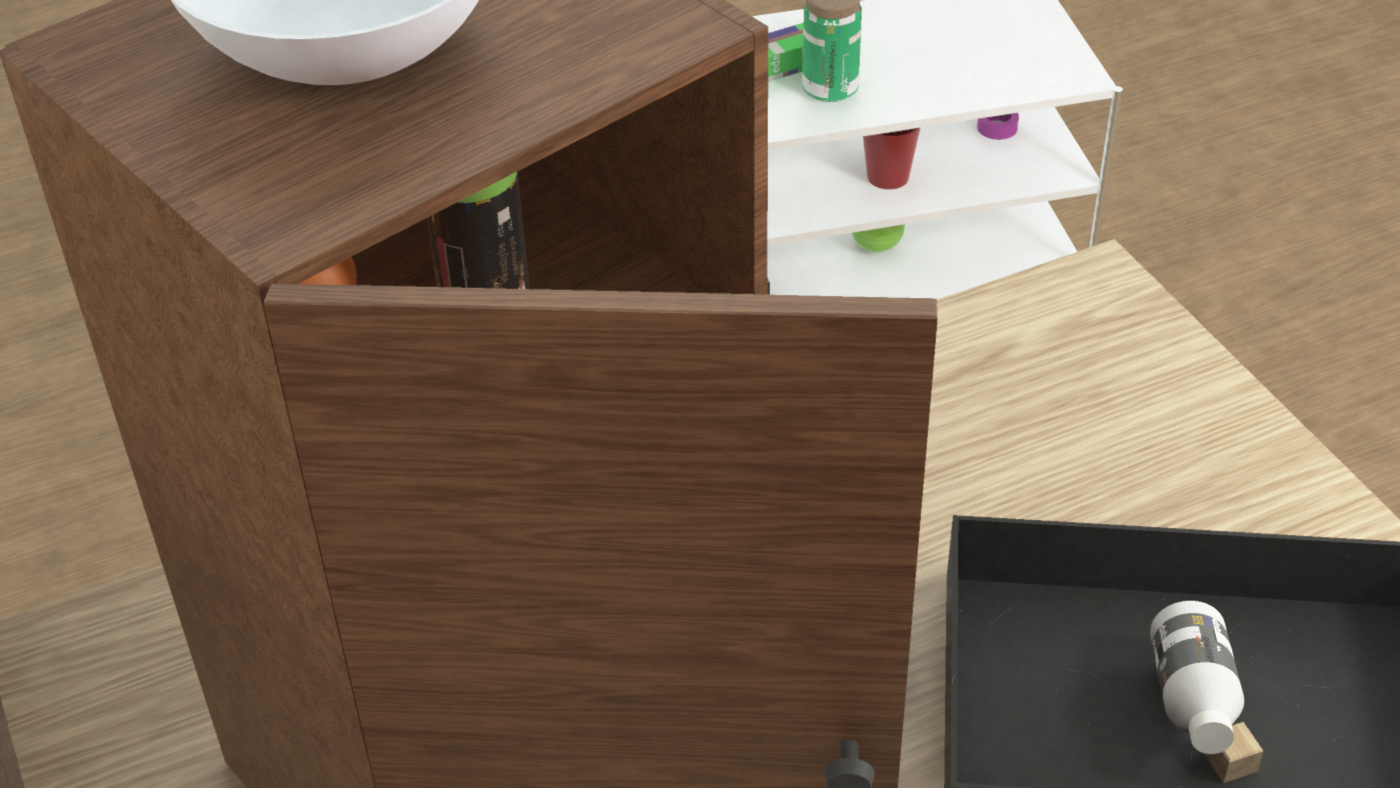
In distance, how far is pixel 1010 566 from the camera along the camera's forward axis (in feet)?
5.15

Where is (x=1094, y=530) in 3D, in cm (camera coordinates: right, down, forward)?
(31.2, 10.8, 153.1)

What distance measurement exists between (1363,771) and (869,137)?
109.6 centimetres

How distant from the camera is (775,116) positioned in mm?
2246

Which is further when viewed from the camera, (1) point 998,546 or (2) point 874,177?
(2) point 874,177

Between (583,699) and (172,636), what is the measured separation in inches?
24.12

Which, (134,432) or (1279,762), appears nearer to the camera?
(134,432)

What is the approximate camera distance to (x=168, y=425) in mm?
1130

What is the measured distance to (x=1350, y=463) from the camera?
281.2cm

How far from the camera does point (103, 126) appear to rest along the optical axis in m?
0.98

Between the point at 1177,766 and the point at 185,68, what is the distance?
884 mm

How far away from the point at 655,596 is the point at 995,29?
4.981 feet

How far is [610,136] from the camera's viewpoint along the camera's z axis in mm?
1200

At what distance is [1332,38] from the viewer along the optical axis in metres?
3.61

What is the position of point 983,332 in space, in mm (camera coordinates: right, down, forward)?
(265, -57, 1810)

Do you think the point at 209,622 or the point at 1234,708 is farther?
the point at 1234,708

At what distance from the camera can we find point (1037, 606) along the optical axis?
1.56m
